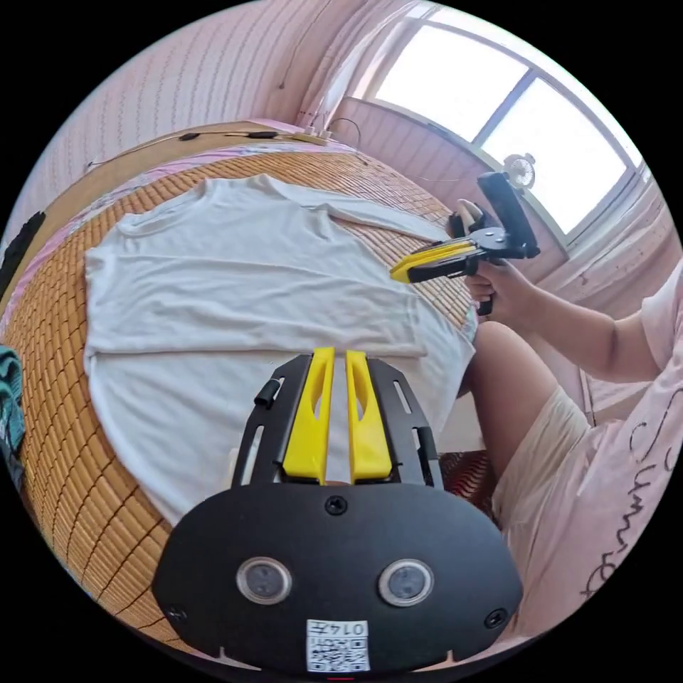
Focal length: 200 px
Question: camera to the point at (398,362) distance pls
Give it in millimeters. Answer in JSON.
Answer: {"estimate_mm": 294}

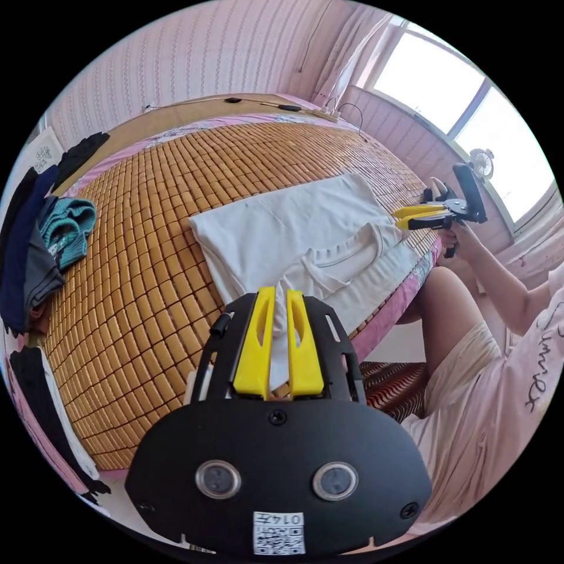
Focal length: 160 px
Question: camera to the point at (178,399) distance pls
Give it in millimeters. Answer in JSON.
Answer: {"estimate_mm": 185}

